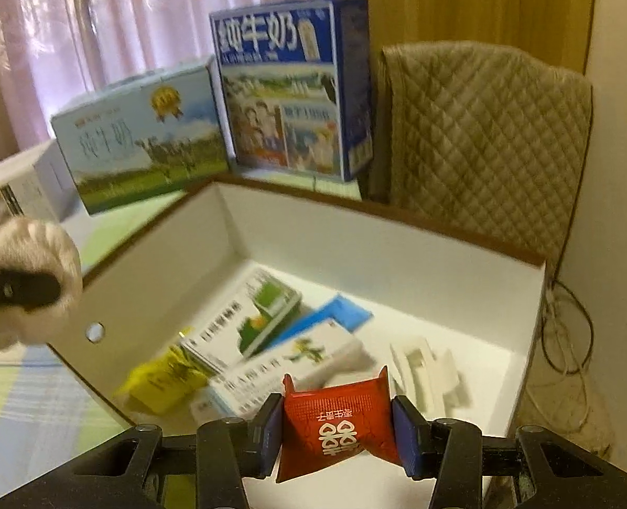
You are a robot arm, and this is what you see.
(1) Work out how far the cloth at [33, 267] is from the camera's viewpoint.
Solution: 17.6 cm
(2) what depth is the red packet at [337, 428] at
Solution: 12.0 cm
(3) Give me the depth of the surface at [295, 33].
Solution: 47.6 cm
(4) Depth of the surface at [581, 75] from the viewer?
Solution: 57.3 cm
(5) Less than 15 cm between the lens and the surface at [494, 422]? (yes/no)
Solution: No
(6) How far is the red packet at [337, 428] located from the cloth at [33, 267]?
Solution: 18.0 cm
